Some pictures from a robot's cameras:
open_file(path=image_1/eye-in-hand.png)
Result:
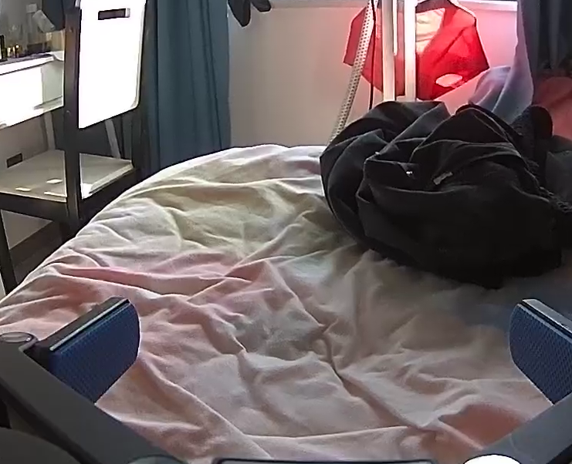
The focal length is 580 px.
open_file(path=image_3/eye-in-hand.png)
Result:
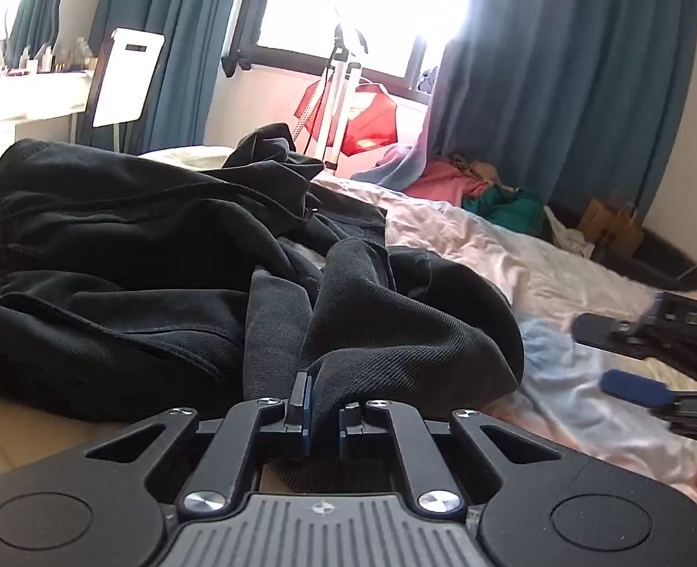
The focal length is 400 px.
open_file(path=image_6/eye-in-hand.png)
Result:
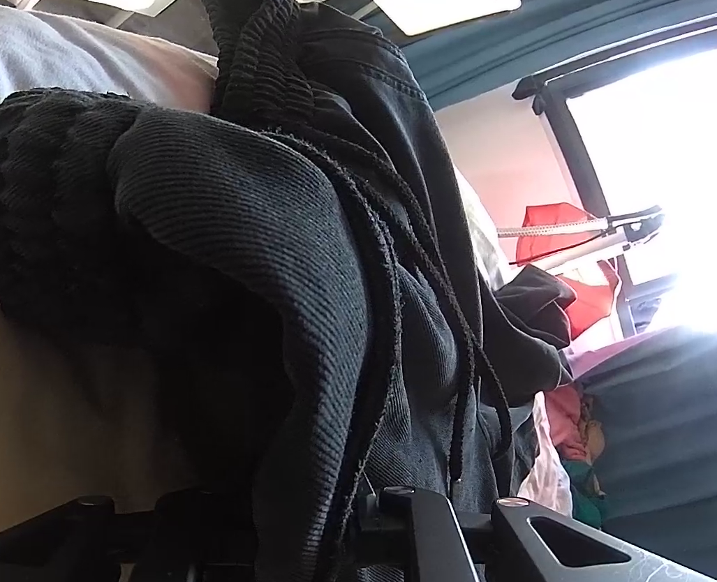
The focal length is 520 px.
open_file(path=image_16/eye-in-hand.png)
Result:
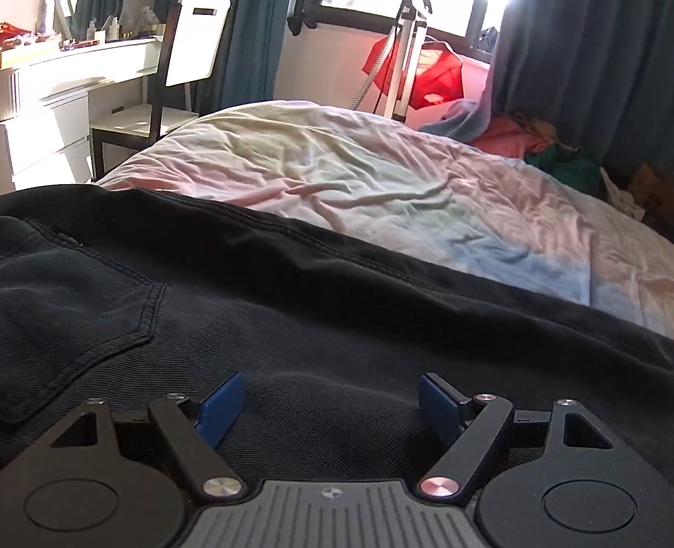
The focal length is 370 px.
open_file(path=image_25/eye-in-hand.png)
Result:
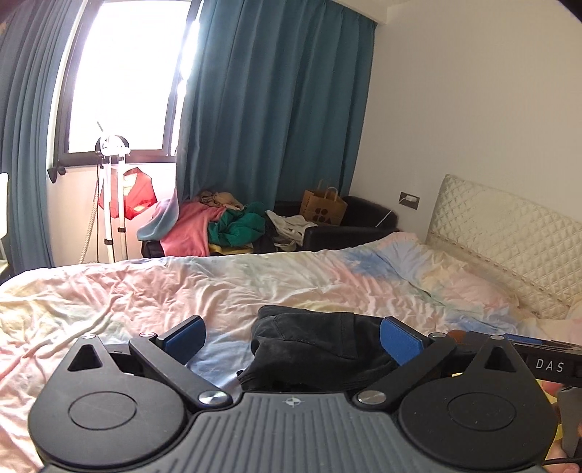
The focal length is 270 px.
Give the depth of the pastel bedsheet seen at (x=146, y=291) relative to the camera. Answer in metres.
0.715 metres
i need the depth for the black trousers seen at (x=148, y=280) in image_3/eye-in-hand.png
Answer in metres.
0.319 metres
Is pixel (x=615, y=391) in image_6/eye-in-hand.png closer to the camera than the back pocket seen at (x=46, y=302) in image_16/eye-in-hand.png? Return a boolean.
false
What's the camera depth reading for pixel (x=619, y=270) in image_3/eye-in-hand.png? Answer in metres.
1.197 metres
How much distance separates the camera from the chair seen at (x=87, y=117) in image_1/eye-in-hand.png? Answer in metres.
1.480 metres
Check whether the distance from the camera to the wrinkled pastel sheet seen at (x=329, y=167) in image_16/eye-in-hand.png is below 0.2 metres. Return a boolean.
false
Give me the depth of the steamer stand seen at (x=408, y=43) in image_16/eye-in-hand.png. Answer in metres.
1.108 metres
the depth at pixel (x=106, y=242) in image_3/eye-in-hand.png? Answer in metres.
0.301 metres
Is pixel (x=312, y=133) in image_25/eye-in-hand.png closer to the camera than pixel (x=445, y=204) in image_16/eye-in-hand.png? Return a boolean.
false
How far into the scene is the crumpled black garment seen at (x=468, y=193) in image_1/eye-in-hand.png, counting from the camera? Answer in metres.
0.567 metres
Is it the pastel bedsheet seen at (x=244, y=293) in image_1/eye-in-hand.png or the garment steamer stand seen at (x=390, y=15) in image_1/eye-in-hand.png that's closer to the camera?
the pastel bedsheet
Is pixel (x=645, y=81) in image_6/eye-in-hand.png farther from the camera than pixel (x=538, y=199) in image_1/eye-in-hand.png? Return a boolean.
true
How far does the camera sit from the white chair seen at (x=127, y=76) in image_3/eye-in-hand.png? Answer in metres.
1.165 metres
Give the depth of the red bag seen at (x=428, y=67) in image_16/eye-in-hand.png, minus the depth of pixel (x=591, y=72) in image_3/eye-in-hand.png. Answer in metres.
-0.201 metres
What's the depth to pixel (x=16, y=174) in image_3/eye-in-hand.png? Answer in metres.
0.318 metres
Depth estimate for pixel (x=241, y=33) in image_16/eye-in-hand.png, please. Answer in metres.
1.542 metres
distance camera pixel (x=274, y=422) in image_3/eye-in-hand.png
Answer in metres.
0.101 metres
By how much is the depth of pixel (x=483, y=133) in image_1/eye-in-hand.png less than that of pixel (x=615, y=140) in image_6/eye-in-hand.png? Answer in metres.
1.171 metres
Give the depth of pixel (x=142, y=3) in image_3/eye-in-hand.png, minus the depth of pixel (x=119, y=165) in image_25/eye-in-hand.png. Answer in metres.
0.266 metres
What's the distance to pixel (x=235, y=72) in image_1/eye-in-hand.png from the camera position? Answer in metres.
2.058 metres
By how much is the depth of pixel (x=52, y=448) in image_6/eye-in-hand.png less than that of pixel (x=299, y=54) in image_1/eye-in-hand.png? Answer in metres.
1.872 metres
